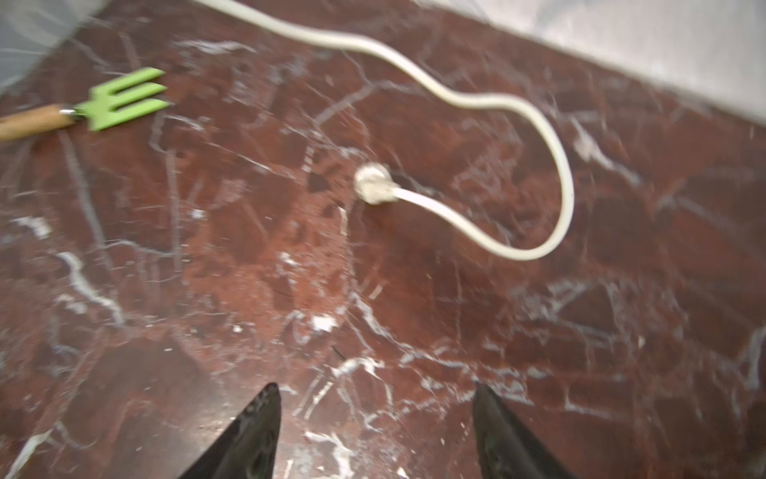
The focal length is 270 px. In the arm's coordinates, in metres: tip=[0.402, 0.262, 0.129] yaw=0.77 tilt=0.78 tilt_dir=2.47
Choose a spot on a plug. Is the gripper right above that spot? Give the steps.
Plug: pixel (374, 189)
Going straight down, the gripper lands at: (394, 359)
Error right in the picture ~ -0.018 m
Error up in the picture ~ 0.141 m
Picture right, in the arm's axes = (cos(yaw), sin(yaw)) = (cos(0.77), sin(0.77)) = (0.718, 0.696)
Picture up, in the arm's axes = (-sin(yaw), cos(yaw)) = (-0.696, 0.718)
Move = error right * picture right + error up * picture up = -0.018 * (0.718, 0.696) + 0.141 * (-0.696, 0.718) = (-0.111, 0.089) m
Goal = tip + move = (0.402, 0.262) + (-0.111, 0.089) = (0.291, 0.351) m
Length of the move = sqrt((-0.111)**2 + 0.089**2) = 0.142 m
Lined up (within 0.02 m)? 0.142 >= 0.02, so no
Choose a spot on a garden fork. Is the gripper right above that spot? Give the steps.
Garden fork: pixel (124, 98)
Going straight down, the gripper lands at: (394, 359)
Error right in the picture ~ -0.331 m
Error up in the picture ~ 0.274 m
Picture right, in the arm's axes = (cos(yaw), sin(yaw)) = (cos(0.77), sin(0.77)) = (0.718, 0.696)
Picture up, in the arm's axes = (-sin(yaw), cos(yaw)) = (-0.696, 0.718)
Move = error right * picture right + error up * picture up = -0.331 * (0.718, 0.696) + 0.274 * (-0.696, 0.718) = (-0.428, -0.034) m
Goal = tip + move = (0.402, 0.262) + (-0.428, -0.034) = (-0.026, 0.228) m
Length of the move = sqrt((-0.428)**2 + (-0.034)**2) = 0.429 m
Lined up (within 0.02 m)? 0.429 >= 0.02, so no
